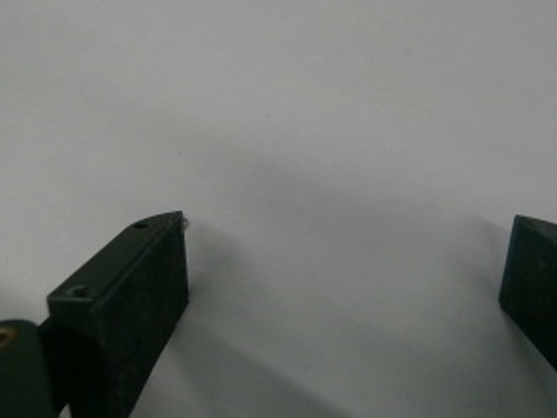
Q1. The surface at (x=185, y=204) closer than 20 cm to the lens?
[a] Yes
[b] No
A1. [a]

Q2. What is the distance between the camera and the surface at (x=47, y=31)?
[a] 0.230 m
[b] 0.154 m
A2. [b]

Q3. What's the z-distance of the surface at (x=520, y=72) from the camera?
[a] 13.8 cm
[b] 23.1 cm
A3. [a]

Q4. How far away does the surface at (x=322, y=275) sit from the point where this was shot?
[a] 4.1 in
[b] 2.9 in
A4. [a]

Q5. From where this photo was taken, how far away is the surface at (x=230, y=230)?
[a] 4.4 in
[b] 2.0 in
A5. [a]

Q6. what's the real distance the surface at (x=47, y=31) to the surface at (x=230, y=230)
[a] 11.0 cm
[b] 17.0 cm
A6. [a]

